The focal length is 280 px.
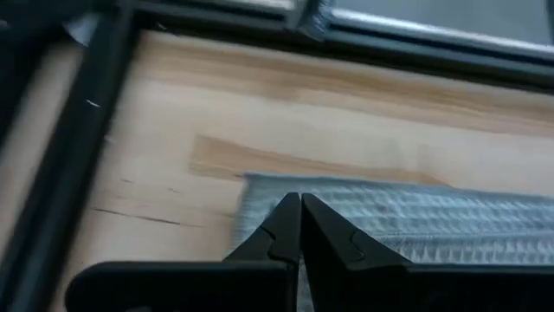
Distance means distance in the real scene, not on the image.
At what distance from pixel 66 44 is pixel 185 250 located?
0.16 m

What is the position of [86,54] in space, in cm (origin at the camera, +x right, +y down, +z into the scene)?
(-11.5, -6.2, 16.6)

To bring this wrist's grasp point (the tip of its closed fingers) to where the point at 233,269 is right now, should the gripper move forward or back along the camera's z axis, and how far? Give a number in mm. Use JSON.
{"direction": "back", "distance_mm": 74}

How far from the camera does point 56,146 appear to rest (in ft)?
0.48

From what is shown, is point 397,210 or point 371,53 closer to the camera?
point 397,210

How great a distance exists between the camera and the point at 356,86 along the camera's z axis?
19.5cm

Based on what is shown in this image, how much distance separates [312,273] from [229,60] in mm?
156

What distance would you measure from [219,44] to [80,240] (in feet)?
0.49

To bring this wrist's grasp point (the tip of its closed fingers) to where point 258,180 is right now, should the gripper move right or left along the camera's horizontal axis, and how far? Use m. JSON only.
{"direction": "left", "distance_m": 0.023}

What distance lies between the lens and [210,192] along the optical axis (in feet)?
0.55

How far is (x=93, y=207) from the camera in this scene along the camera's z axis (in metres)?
0.16

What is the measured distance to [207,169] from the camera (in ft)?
0.56

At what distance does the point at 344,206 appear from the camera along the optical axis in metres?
0.17

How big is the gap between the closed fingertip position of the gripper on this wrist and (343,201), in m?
0.07

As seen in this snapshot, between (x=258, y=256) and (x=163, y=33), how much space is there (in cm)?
18.9

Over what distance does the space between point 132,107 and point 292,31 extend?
0.11 metres

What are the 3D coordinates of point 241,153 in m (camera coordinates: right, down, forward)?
(-0.024, -0.003, 0.175)

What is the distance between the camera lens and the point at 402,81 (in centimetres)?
19.9

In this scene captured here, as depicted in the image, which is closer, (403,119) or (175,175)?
(175,175)

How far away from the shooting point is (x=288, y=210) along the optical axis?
0.09 meters

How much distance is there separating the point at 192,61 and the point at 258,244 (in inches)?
6.38

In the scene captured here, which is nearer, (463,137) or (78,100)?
(78,100)

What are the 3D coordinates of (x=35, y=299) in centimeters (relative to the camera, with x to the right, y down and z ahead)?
(-11.8, 6.8, 13.4)

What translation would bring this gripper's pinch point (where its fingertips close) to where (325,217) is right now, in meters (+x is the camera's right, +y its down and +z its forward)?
(0.003, -0.002, -0.027)

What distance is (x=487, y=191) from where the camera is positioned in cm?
17.9
